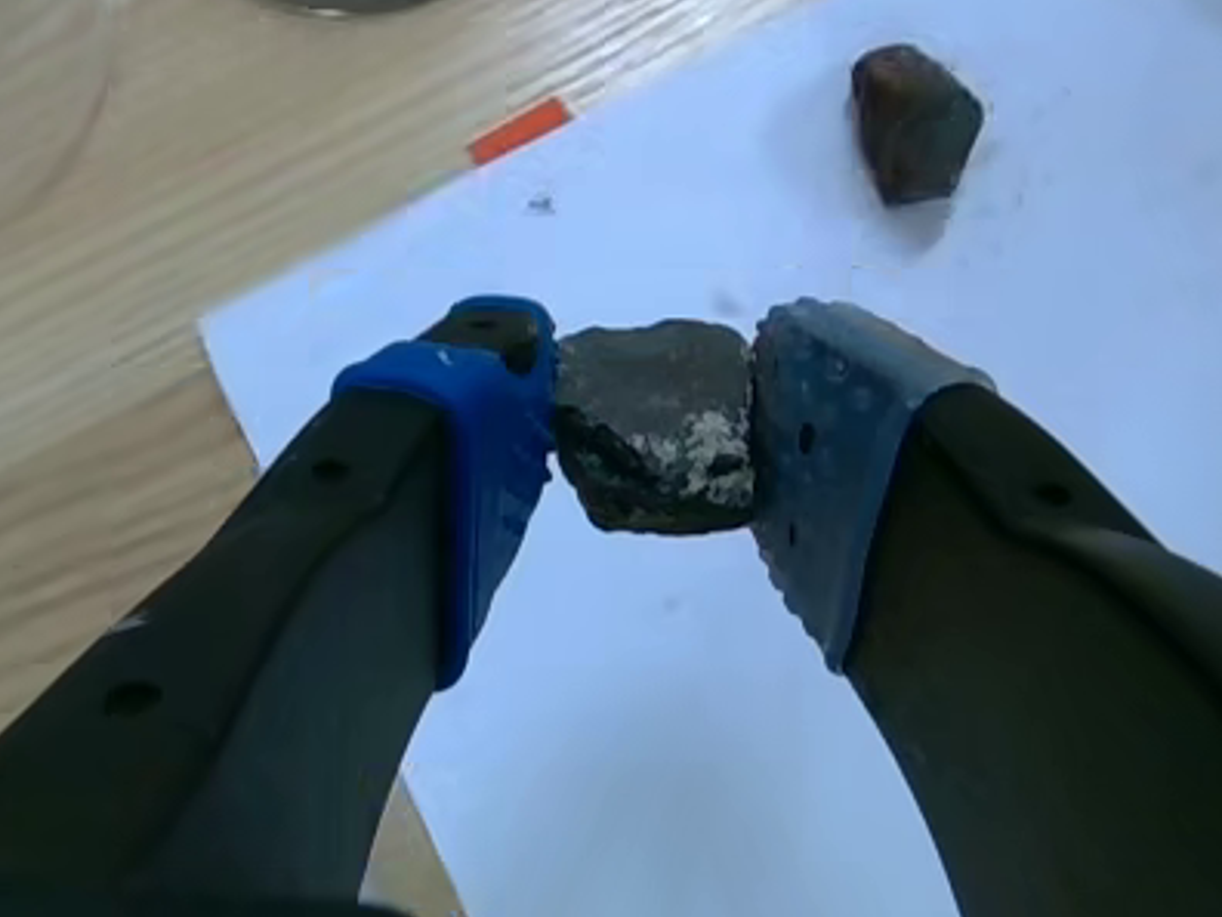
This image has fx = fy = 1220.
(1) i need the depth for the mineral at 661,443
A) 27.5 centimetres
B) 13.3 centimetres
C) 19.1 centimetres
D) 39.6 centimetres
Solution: B)
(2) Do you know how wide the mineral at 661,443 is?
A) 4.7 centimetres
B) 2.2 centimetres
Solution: B)
